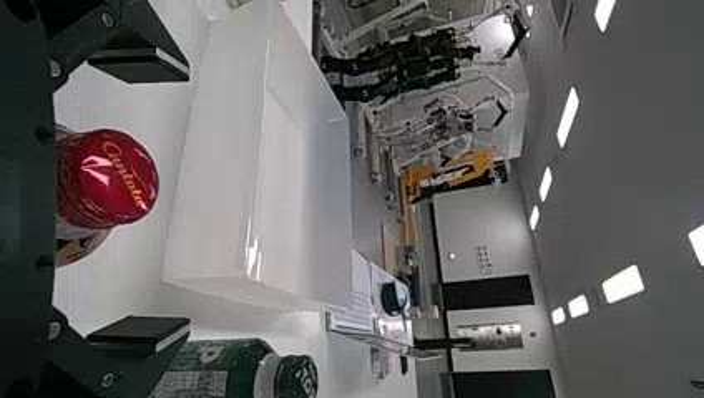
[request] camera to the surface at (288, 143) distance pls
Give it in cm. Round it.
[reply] 59 centimetres from the camera.
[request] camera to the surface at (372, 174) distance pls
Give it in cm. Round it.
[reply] 428 centimetres from the camera.
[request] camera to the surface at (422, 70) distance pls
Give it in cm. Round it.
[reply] 293 centimetres from the camera.
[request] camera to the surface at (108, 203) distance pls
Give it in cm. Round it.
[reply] 13 centimetres from the camera.
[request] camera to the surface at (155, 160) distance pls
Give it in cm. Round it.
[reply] 33 centimetres from the camera.
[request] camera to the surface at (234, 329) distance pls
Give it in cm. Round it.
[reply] 40 centimetres from the camera.
